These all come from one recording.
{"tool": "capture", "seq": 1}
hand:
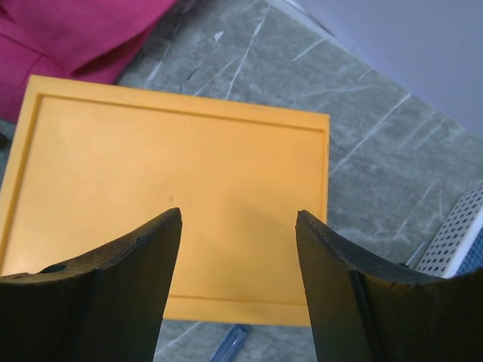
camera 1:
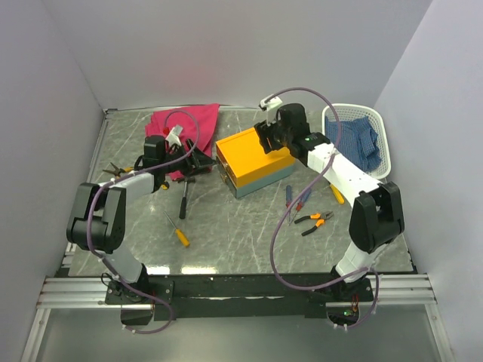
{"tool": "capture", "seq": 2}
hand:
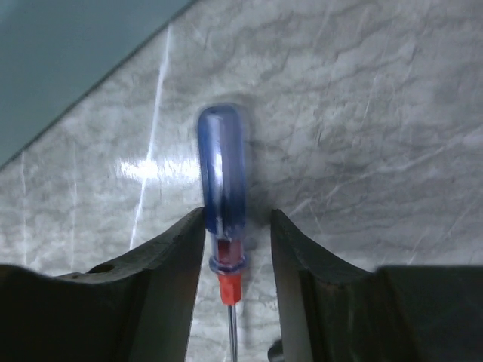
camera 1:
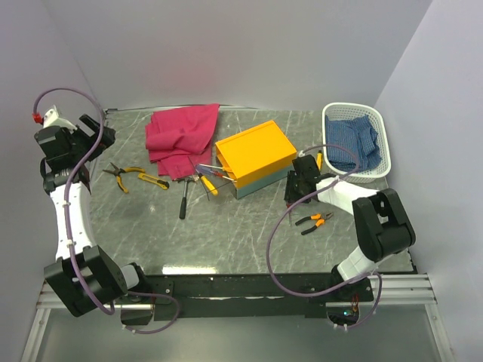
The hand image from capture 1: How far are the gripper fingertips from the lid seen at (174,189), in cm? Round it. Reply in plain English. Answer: The lid seen at (174,189) sits 8 cm from the gripper's fingertips.
